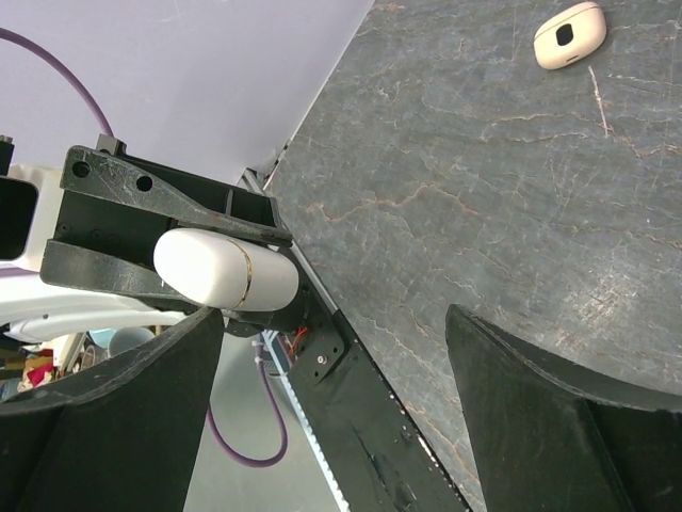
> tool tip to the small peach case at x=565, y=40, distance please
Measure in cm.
roughly 33.5 cm
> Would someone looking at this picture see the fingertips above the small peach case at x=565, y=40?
no
